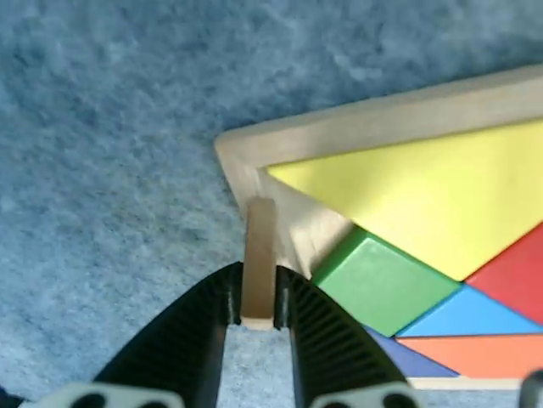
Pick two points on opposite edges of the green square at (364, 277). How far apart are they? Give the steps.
True size ≈ 3.7 cm
Edges: (328, 257), (425, 311)
Apparent size = √((425 - 328)² + (311 - 257)²) = 111 px
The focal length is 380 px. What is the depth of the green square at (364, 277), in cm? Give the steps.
Distance = focal length · true size / apparent size = 380 · 3.7 / 111 = 12.7 cm
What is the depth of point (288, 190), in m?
0.116
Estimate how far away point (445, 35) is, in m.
0.089
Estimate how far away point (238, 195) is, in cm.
11.6
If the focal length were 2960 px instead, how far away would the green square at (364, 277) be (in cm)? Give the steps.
Distance = focal length · true size / apparent size = 2960 · 3.7 / 111 = 98.7 cm
